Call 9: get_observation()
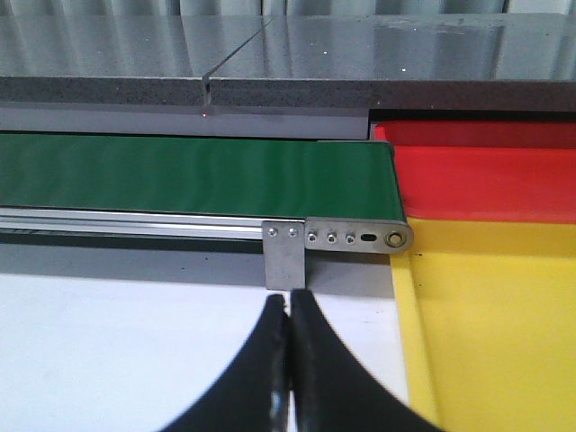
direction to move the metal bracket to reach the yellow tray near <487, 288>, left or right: right
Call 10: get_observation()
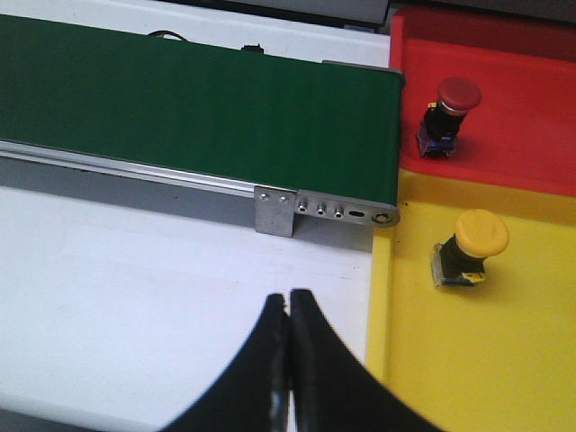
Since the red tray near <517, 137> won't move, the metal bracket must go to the right in the image to meet it.
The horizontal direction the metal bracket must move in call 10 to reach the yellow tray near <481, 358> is right.
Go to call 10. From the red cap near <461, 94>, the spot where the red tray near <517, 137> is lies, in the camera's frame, 3.5 in to the right, 1.0 in down and 3.1 in forward.
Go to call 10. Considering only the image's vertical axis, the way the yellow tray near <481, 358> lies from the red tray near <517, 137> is down.
